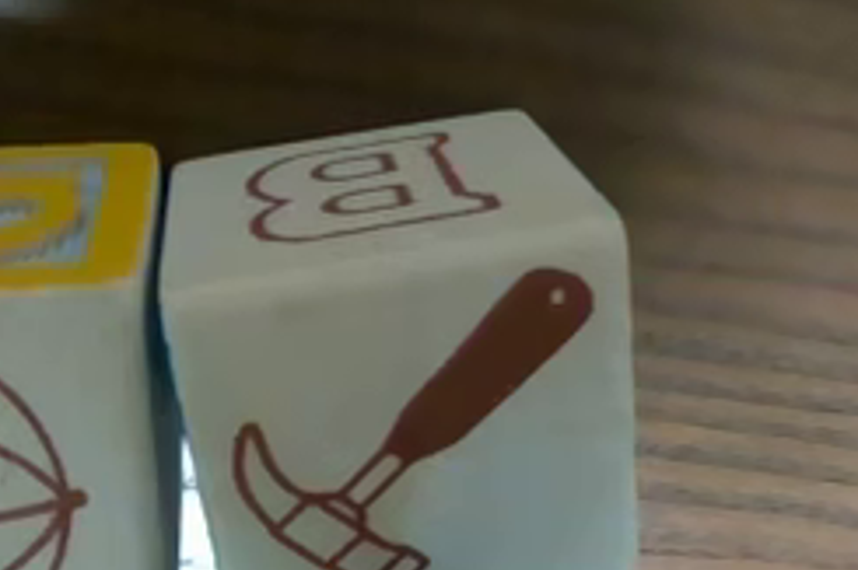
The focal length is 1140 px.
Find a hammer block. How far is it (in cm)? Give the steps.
Pixel: (397, 312)
Opposite edges: (184, 415), (628, 337)
Size in pixels = sqrt((628 - 184)^2 + (415 - 337)^2) = 451 px
Real size: about 2.9 cm
Depth = focal length * real size / size in pixels = 1140 * 2.9 / 451 = 7.3 cm
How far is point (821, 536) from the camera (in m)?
0.126
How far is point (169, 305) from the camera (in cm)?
7.0
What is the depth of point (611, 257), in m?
0.072
